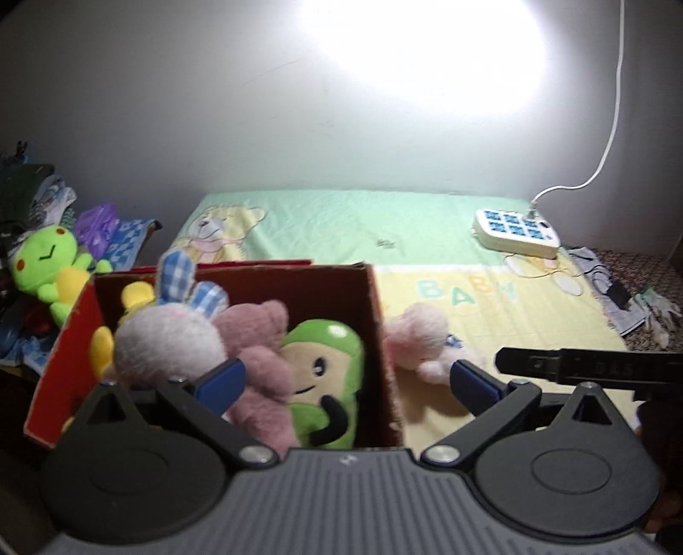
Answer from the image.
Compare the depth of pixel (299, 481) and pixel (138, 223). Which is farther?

pixel (138, 223)

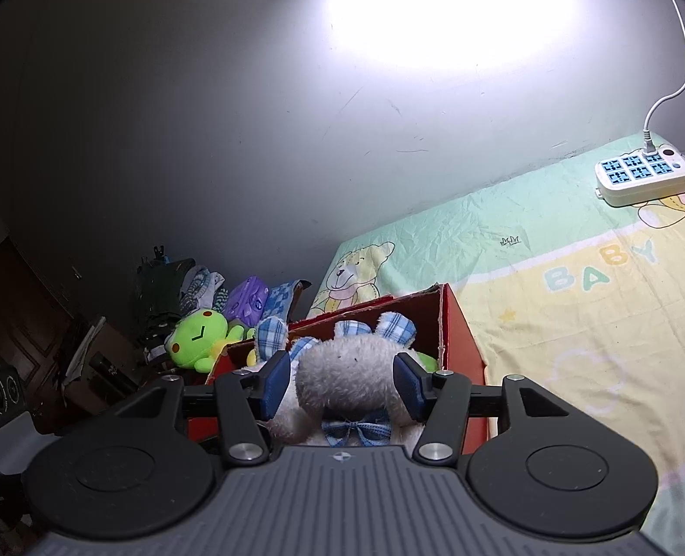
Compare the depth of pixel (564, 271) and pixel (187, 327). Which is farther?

pixel (187, 327)

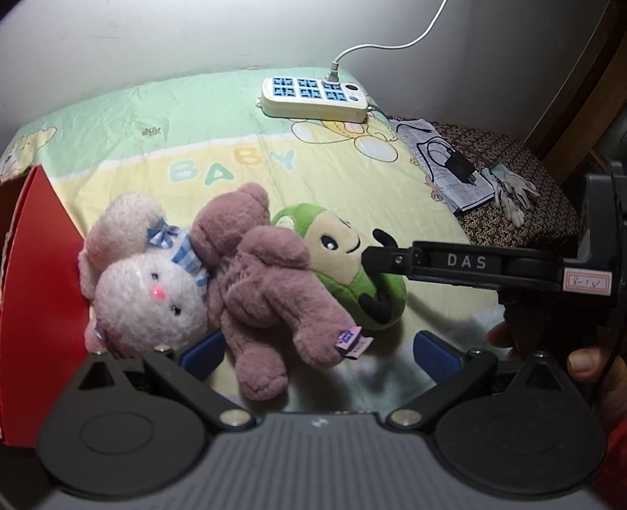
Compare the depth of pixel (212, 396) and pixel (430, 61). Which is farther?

pixel (430, 61)

